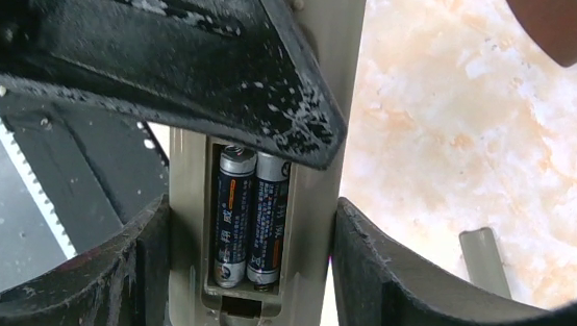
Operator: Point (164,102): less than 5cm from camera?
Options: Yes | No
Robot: No
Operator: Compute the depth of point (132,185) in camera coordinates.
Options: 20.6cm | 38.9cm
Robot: 38.9cm
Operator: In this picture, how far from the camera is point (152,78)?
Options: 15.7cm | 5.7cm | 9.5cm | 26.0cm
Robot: 9.5cm
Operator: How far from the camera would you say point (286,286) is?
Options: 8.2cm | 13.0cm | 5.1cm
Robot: 13.0cm
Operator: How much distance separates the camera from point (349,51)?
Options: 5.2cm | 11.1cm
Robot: 11.1cm
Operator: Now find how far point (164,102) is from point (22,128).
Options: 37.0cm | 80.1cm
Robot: 37.0cm
